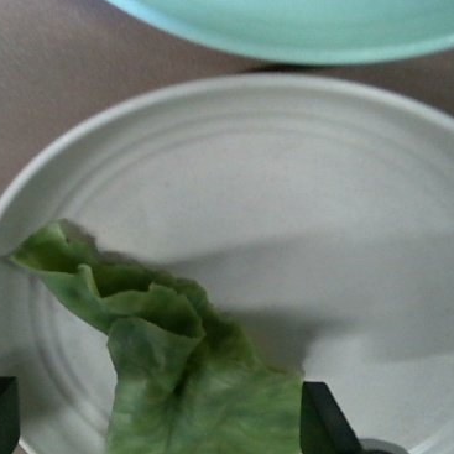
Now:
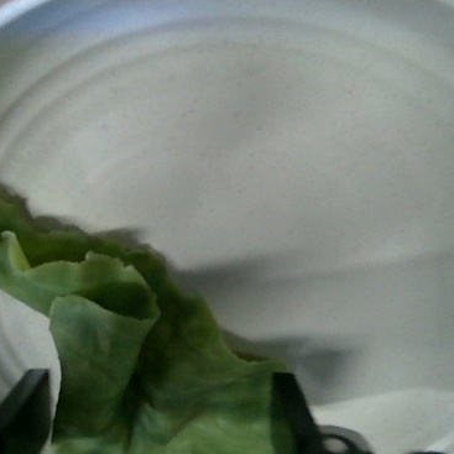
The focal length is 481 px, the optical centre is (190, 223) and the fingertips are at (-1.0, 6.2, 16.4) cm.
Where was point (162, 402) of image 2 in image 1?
[199, 406]
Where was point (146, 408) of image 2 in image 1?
[185, 412]
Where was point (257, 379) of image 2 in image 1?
[277, 388]
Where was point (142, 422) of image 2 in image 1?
[181, 423]
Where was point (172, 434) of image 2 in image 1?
[204, 435]
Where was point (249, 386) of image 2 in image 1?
[269, 395]
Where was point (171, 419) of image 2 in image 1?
[204, 422]
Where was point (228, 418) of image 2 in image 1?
[250, 422]
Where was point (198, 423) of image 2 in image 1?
[224, 426]
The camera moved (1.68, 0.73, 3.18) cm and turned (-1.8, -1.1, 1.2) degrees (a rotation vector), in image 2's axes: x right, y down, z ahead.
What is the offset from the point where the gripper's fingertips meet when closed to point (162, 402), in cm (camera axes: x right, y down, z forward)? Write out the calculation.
In image 1: (199, 406)
Lens distortion: small
Without the rotation = (199, 406) rotated by (1.8, 1.1, -1.2) degrees = (212, 389)
Parallax in x = 212 - 162 = 50 px
Pixels from centre = 212 - 190 = 22 px
Depth = (focal length * move right - pixels from centre * move ahead) / parallax = (481 * 1.68 - 22 * 3.18) / 50 = (808.08 - 69.96) / 50 = 738.12 / 50 = 14.8 cm
Right of the camera = (x - centre x) * depth / focal length = (162 - 190) * 14.8 / 481 = -0.9 cm
Down from the camera = (y - centre y) * depth / focal length = (402 - 223) * 14.8 / 481 = 5.5 cm
Offset = (right, down, depth) - fingertips = (-0.9, 5.5, 14.8) - (-1.0, 6.2, 16.4) = (0.1, -0.7, -1.6) cm
Between the fingers? yes
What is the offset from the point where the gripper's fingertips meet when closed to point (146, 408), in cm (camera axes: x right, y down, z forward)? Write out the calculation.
In image 1: (185, 412)
Lens distortion: small
Without the rotation = (185, 412) rotated by (1.8, 1.1, -1.2) degrees = (198, 395)
Parallax in x = 198 - 146 = 52 px
Pixels from centre = 198 - 190 = 8 px
Depth = (focal length * move right - pixels from centre * move ahead) / parallax = (481 * 1.68 - 8 * 3.18) / 52 = (808.08 - 25.44) / 52 = 782.64 / 52 = 15.1 cm
Right of the camera = (x - centre x) * depth / focal length = (146 - 190) * 15.1 / 481 = -1.4 cm
Down from the camera = (y - centre y) * depth / focal length = (408 - 223) * 15.1 / 481 = 5.8 cm
Offset = (right, down, depth) - fingertips = (-1.4, 5.8, 15.1) - (-1.0, 6.2, 16.4) = (-0.4, -0.4, -1.3) cm
Between the fingers? yes
